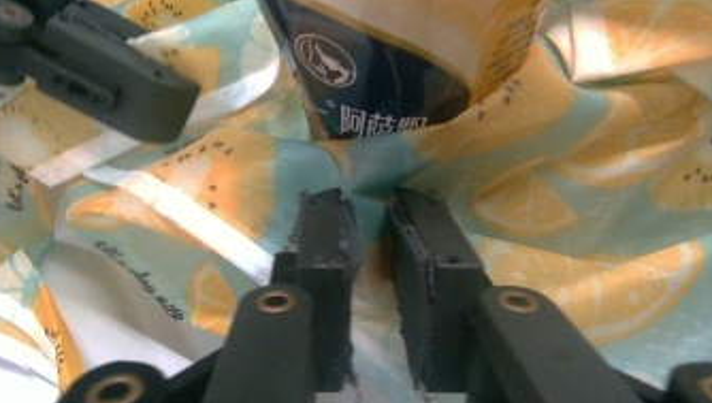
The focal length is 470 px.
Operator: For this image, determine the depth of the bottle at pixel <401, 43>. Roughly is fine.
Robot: ~8 cm.
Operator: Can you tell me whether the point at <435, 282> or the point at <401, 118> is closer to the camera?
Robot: The point at <435, 282>.
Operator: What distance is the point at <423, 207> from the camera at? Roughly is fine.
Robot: ~9 cm.
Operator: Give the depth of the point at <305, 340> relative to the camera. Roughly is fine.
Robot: ~6 cm.
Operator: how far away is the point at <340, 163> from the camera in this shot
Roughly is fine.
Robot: ~10 cm.
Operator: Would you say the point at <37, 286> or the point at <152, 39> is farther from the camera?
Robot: The point at <37, 286>.
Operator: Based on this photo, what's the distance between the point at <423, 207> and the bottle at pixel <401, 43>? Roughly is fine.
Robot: ~3 cm.
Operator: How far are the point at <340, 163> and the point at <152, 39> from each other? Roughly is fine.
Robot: ~7 cm.
